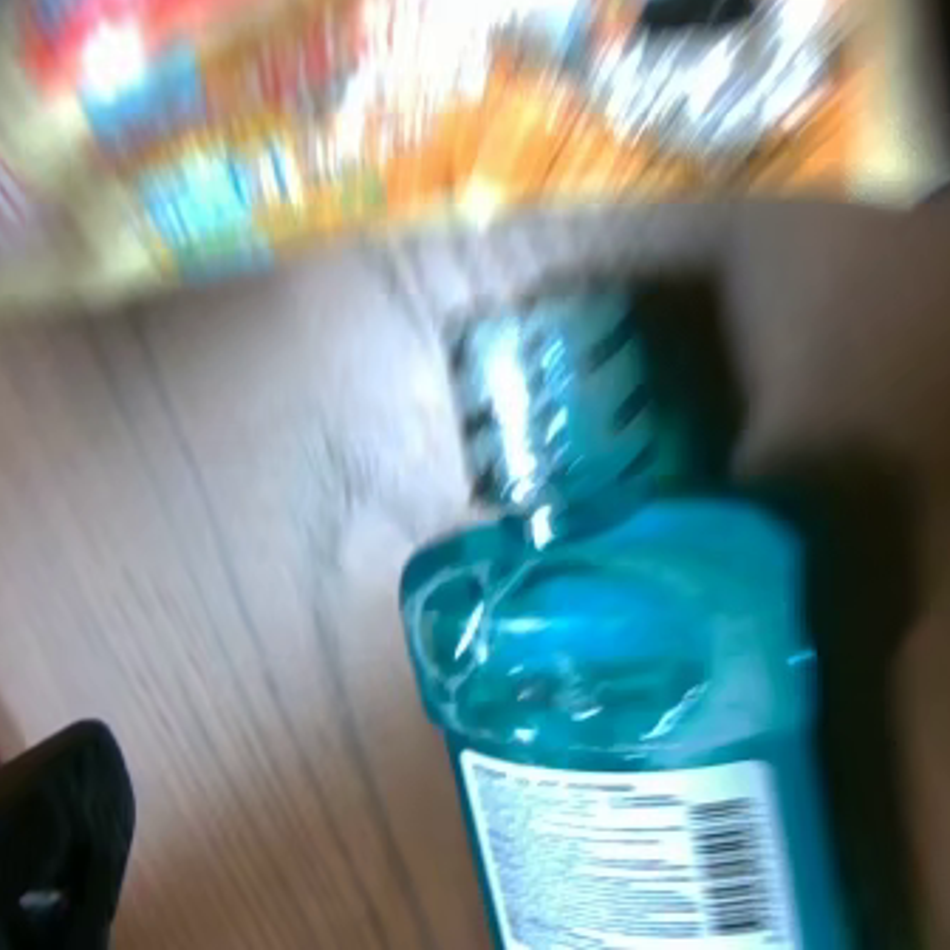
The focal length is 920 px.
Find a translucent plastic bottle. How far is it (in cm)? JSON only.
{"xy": [603, 609], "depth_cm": 14.6}
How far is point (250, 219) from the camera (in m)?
0.169
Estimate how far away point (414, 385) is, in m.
0.187
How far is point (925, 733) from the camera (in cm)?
16.9
